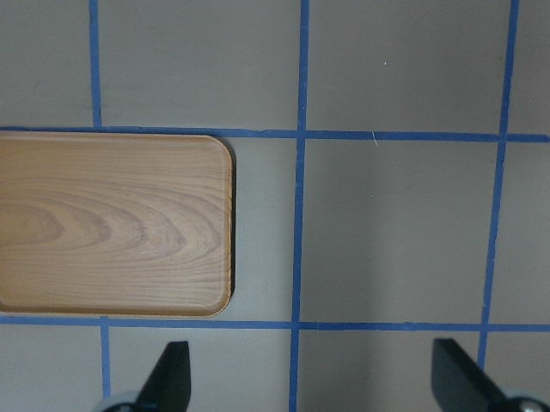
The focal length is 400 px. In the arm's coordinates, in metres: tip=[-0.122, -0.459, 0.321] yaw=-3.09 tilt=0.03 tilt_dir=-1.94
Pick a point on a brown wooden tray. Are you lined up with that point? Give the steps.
Brown wooden tray: pixel (115, 221)
Where the gripper would land: (285, 231)
Error right in the picture ≈ -0.208 m
Error up in the picture ≈ 0.019 m
Picture right, in the arm's axes = (cos(yaw), sin(yaw)) = (cos(-3.09), sin(-3.09)) = (-0.999, -0.052)
Picture up, in the arm's axes = (-sin(yaw), cos(yaw)) = (0.052, -0.999)
Move = error right × picture right + error up × picture up = -0.208 × (-0.999, -0.052) + 0.019 × (0.052, -0.999) = (0.209, -0.008) m
New position = tip + move = (-0.122, -0.459) + (0.209, -0.008) = (0.087, -0.467) m
Distance to move = √(0.209² + (-0.008)²) = 0.209 m
Lined up (within 0.02 m)? 0.209 ≥ 0.02, so no
